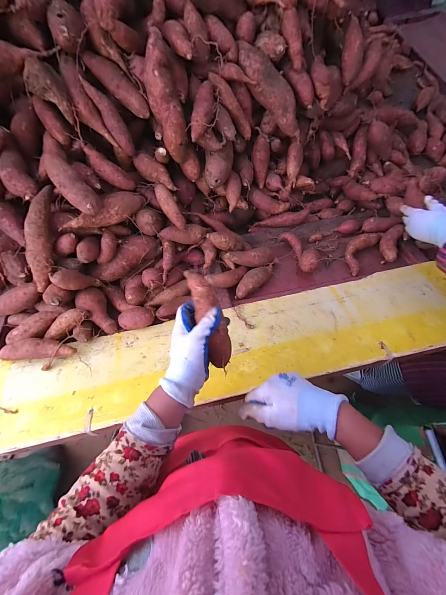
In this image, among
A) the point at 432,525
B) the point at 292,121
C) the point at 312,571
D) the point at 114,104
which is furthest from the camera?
the point at 292,121

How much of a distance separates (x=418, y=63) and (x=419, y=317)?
1.365 metres

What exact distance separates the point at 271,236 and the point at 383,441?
0.612 m

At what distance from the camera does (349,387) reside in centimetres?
127.2

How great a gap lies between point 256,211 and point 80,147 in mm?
489

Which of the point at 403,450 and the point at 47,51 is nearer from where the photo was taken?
the point at 403,450

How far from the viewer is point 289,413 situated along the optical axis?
342mm

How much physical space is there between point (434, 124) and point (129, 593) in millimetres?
1523

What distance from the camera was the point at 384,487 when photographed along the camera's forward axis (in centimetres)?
30.1

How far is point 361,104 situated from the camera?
829mm

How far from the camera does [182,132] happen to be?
589 millimetres

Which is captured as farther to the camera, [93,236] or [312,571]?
[93,236]

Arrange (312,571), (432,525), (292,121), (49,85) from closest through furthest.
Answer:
(312,571)
(432,525)
(49,85)
(292,121)

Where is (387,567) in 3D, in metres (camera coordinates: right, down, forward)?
(0.117, 0.192, 0.185)

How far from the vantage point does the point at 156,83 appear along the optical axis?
0.537 m

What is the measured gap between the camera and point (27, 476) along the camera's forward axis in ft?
3.401

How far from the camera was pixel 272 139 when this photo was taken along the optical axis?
2.329 ft

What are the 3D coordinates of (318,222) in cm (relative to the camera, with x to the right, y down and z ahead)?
(30.5, -23.8, 82.9)

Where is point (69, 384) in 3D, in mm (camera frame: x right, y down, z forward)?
(-326, 185, 553)

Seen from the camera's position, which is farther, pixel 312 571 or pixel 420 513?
pixel 420 513

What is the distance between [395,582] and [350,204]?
912 mm

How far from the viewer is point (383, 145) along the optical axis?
0.841 metres

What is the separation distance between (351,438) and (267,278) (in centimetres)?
44.6
